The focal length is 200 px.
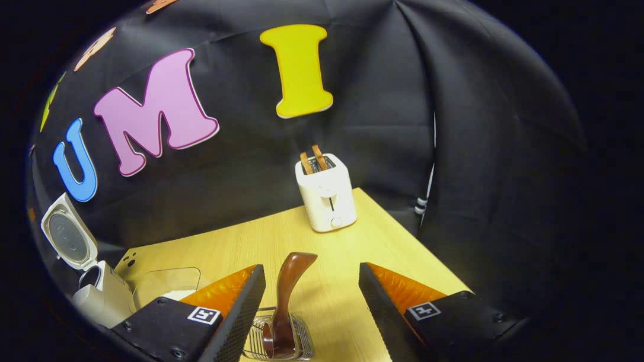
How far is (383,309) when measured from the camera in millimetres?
80

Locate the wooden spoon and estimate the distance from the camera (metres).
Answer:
(283,299), 0.162 metres

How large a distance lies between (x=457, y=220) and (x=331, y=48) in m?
0.71

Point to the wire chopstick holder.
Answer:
[303, 339]

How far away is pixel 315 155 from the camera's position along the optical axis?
520mm

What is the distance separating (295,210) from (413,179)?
425 mm

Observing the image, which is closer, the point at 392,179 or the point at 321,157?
the point at 321,157

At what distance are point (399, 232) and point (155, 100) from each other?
28.21 inches

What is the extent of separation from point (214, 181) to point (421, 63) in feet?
2.46

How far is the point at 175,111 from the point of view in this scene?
337 mm

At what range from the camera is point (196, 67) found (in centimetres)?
30.9

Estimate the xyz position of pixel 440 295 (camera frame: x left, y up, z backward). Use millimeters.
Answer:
(-73, -74, -76)

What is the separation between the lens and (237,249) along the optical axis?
0.47m

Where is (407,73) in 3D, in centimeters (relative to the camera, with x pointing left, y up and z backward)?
(-26.4, 36.6, -44.5)

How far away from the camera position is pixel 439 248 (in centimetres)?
58.6

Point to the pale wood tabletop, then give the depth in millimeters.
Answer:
(350,252), 397 millimeters

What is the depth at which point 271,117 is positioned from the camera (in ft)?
1.52

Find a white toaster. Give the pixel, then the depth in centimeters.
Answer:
[325,196], 42.1 centimeters

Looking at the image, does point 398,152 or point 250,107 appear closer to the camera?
point 250,107

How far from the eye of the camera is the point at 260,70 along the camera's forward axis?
384mm

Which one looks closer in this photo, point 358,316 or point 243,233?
point 358,316
